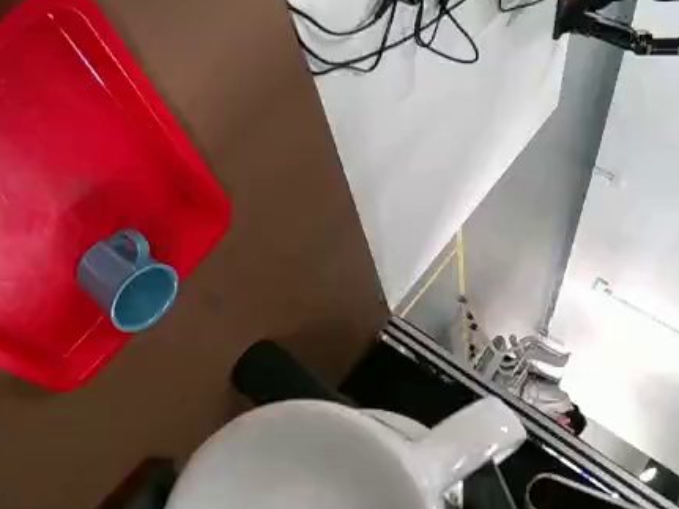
Input: i need the depth for the spot at <322, 487>
(Unit: inches) A rough figure will do. Leave out the unit.
Output: 5
Input: I wonder if the spot at <361, 430> is further away from the camera than the spot at <418, 90>. Write 1 for yes and 0 for no.
Output: 0
Input: Is the spot at <147, 286> farther from the camera than the spot at <396, 325>, or is it the other way around?
Output: spot at <396, 325>
Input: depth from camera for the spot at <62, 407>
(Unit: inches) A rough figure will do. Leave out the unit.
Output: 27
Input: Tell me if the spot at <437, 476> is beyond 4 inches from the camera. Write 1 for yes and 0 for no.
Output: 1
Input: distance between the spot at <62, 407> and the spot at <322, 487> (inches)? A rough figure will do. Leave out the unit.
Output: 25
